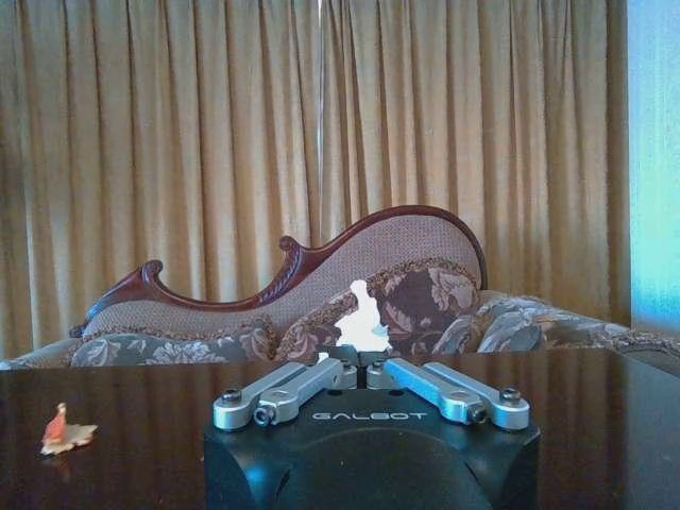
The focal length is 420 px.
From the lens, the surface at x=346, y=98 is about 2.16 m away.
The 3D distance between the surface at x=111, y=125 and the surface at x=264, y=135 comes to 0.80 m.
The range offset of the surface at x=134, y=180 beyond the surface at x=101, y=355 is 0.77 m.
By my estimate, the surface at x=111, y=125 is 2.14 m from the camera.
Measured from the camera, the surface at x=264, y=135 is 2.16 m away.
Seen from the camera, the surface at x=390, y=80 lies at a depth of 2.18 m.
